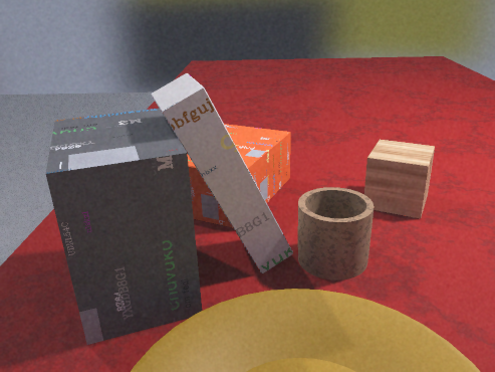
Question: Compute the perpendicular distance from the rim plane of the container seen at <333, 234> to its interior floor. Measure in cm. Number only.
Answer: 4.4

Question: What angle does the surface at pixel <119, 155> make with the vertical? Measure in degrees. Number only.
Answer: 90

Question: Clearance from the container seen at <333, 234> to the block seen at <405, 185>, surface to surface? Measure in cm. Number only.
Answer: 6.2

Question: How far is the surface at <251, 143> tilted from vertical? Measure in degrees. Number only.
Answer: 90

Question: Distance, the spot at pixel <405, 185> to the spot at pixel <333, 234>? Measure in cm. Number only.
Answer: 11.9

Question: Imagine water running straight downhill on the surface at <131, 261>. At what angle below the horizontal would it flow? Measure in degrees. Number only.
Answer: 90

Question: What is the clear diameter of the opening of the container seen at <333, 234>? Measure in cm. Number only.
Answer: 4.4

